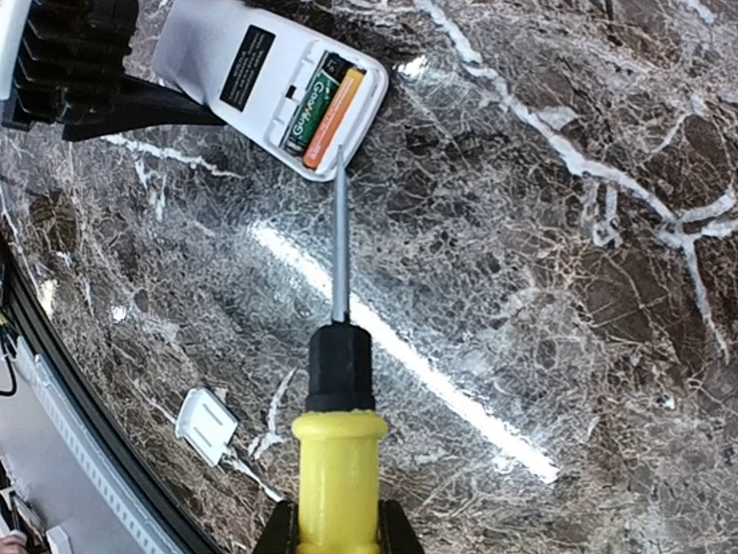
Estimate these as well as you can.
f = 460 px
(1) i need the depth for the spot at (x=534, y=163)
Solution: The depth of the spot at (x=534, y=163) is 15.0 cm.
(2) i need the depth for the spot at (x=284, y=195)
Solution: Measured from the camera, the spot at (x=284, y=195) is 20.3 cm away.
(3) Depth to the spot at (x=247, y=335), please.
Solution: The camera is separated from the spot at (x=247, y=335) by 22.8 cm.
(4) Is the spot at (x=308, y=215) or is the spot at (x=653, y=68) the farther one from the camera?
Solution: Seen from the camera, of the spot at (x=308, y=215) and the spot at (x=653, y=68) the further one is the spot at (x=308, y=215).
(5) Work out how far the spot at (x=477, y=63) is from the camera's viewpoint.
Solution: The camera is separated from the spot at (x=477, y=63) by 15.3 cm.
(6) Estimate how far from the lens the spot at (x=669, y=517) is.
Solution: The z-distance from the camera to the spot at (x=669, y=517) is 14.1 cm.
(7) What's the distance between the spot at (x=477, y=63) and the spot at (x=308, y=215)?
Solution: Going straight from the spot at (x=477, y=63) to the spot at (x=308, y=215) covers 9.5 cm.
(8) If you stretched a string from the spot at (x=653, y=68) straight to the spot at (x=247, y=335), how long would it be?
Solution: The vector from the spot at (x=653, y=68) to the spot at (x=247, y=335) has a length of 21.5 cm.
